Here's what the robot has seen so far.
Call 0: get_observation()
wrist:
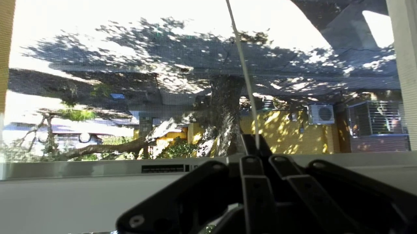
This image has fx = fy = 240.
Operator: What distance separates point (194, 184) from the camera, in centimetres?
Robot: 10.6 cm
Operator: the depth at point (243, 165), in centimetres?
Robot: 12.3 cm
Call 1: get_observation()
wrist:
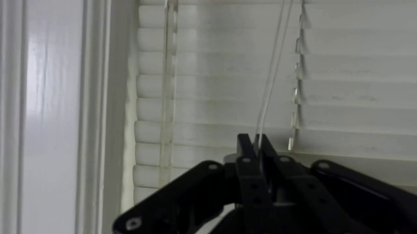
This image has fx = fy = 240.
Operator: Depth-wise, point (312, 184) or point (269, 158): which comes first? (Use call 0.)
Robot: point (312, 184)
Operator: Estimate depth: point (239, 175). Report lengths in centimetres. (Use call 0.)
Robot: 12.1 cm
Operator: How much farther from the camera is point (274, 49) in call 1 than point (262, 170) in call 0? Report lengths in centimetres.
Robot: 6.9 cm
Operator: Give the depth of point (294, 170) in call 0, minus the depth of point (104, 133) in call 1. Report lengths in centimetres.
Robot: -7.0 cm
